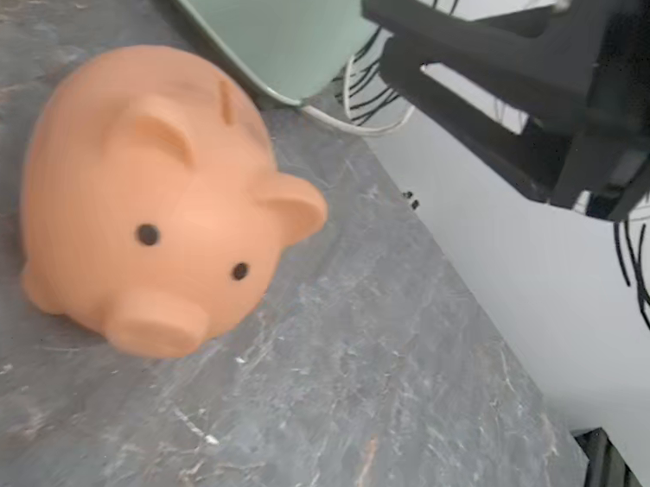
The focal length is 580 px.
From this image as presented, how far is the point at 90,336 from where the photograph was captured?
0.247 m

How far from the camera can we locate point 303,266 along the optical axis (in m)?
0.384

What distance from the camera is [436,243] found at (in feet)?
1.770

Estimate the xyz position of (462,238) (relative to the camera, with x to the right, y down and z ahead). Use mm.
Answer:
(134, -1, 586)

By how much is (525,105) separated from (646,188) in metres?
0.049

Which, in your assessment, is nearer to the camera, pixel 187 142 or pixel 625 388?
pixel 187 142

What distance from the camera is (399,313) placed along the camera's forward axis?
1.420 ft

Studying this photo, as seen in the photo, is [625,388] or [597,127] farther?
[625,388]

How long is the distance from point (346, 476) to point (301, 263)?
131 mm

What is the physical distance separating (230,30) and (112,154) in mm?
252

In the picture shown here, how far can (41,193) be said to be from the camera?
0.204 metres

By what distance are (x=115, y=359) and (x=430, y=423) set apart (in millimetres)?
225

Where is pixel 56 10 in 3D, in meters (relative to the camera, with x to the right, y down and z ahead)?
(-0.160, -0.127, 0.348)

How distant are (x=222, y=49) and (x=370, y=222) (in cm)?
16.6

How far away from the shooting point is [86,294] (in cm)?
20.3

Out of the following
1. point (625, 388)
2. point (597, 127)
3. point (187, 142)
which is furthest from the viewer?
point (625, 388)

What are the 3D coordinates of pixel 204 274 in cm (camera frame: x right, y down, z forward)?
(-4.3, 1.1, 20.2)

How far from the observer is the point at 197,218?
0.196 metres

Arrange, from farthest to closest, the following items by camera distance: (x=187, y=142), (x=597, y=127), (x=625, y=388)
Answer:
(x=625, y=388) > (x=187, y=142) > (x=597, y=127)

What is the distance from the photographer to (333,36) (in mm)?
418

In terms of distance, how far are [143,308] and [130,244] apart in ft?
0.076

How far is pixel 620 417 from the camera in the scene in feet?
1.853
